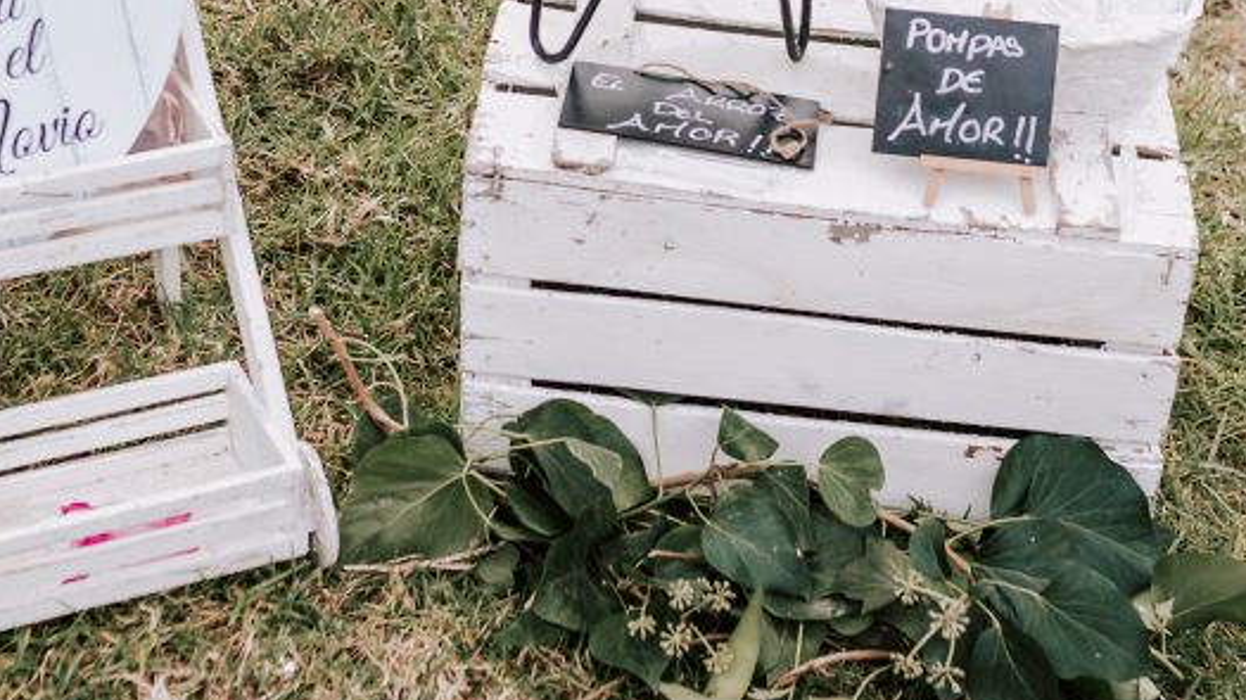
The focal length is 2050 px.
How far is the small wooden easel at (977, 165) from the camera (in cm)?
245.5
